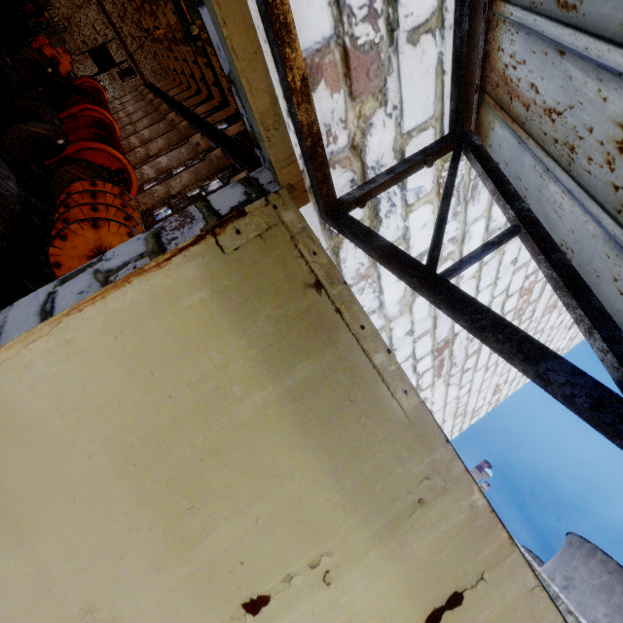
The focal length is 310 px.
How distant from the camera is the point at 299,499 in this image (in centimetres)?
126

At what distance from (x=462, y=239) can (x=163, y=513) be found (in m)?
2.49

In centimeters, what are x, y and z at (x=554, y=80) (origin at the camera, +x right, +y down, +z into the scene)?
(73, -70, 94)

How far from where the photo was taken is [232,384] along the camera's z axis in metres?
1.28

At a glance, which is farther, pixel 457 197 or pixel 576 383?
pixel 457 197

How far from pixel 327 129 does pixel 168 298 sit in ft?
3.30

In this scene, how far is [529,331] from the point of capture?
4.61 metres

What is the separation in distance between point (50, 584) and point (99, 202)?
25.7ft

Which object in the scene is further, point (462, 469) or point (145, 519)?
point (462, 469)

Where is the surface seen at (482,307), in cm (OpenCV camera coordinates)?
(54, -1, 99)

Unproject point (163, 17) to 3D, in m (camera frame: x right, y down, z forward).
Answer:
(-13.93, -27.64, 29.23)

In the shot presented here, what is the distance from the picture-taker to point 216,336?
4.24ft

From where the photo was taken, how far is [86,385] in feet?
4.02

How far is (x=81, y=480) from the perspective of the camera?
3.91 feet

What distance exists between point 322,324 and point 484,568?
1.22 meters

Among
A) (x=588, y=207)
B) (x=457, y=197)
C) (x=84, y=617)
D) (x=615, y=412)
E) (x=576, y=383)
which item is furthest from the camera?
(x=457, y=197)

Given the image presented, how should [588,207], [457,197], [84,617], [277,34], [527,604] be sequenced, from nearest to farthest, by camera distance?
1. [588,207]
2. [277,34]
3. [84,617]
4. [527,604]
5. [457,197]

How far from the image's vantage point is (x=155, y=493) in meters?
1.21

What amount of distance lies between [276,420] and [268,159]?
112 centimetres

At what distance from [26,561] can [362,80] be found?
229 centimetres

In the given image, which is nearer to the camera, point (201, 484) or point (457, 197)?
point (201, 484)

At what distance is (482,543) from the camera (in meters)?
1.31

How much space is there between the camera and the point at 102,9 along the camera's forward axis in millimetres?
36031
